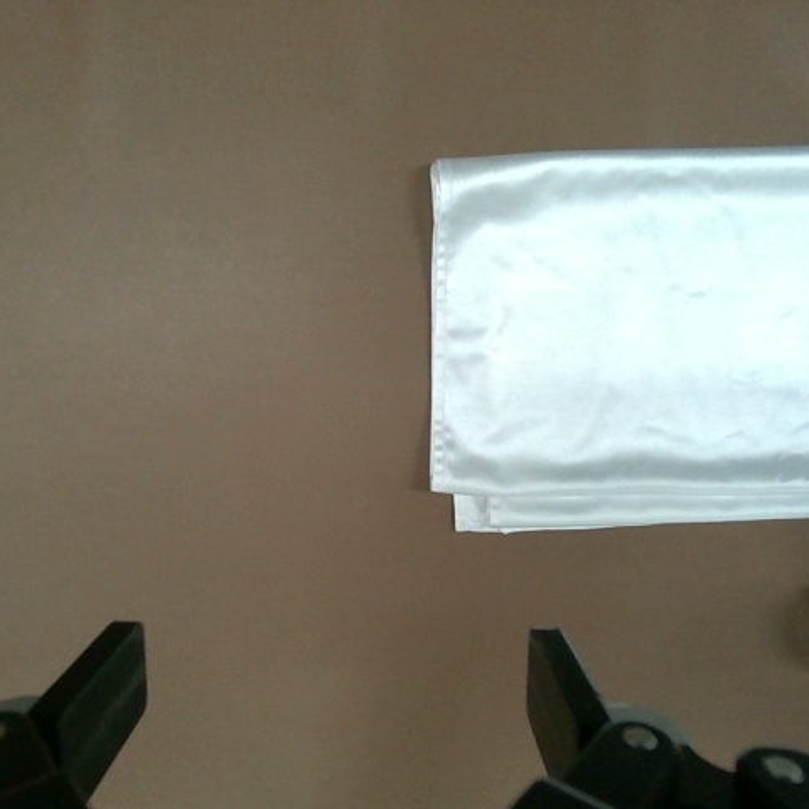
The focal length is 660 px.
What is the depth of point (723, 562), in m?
0.65
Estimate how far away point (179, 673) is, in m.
0.66
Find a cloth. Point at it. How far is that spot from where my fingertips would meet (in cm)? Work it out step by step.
Where the fingertips would meet: at (338, 658), depth ≈ 16.4 cm
Cloth: at (675, 329), depth ≈ 62.4 cm
Ahead = object depth - fingertip depth = 62.4 - 16.4 = 46.0 cm
Right of the fingertips ≈ 29.4 cm
Down from the fingertips ≈ -14.1 cm
Distance = sqrt(ahead^2 + right^2 + down^2) = sqrt(46.0^2 + 29.4^2 + (-14.1)^2) = 56.4 cm
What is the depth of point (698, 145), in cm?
60.9
